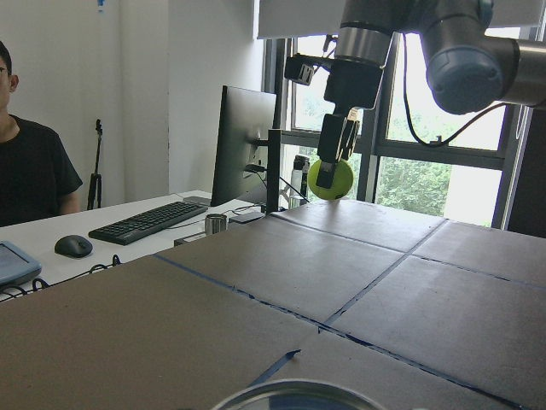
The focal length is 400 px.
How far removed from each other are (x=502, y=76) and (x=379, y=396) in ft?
1.250

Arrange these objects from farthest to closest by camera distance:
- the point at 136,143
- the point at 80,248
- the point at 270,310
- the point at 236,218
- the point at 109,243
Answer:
1. the point at 136,143
2. the point at 236,218
3. the point at 109,243
4. the point at 80,248
5. the point at 270,310

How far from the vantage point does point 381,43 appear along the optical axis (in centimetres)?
47.5

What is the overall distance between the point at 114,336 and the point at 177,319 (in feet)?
0.290

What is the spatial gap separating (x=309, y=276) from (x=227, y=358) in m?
0.291

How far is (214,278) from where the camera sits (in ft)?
2.373

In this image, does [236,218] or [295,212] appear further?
[236,218]

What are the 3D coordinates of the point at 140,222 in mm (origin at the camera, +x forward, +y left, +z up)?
(1268, 425, -49)

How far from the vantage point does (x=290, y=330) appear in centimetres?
57.1

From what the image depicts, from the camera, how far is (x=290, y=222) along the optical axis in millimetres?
1095

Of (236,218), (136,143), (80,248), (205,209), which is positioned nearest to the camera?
(80,248)

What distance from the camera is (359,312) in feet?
2.074

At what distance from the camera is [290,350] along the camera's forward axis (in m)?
0.524

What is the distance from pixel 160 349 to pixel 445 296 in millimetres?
491

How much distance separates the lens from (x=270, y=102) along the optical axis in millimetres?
1407

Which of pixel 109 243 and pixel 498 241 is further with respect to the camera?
pixel 109 243

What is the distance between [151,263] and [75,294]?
0.159 meters

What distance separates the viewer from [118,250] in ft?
3.538

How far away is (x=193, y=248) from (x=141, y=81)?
1849 mm

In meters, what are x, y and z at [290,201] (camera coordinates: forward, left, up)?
(1.452, -0.063, 0.023)

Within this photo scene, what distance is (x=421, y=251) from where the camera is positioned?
3.039ft

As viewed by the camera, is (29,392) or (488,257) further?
(488,257)

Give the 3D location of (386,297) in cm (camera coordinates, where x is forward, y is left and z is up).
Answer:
(68.7, -19.6, -15.6)
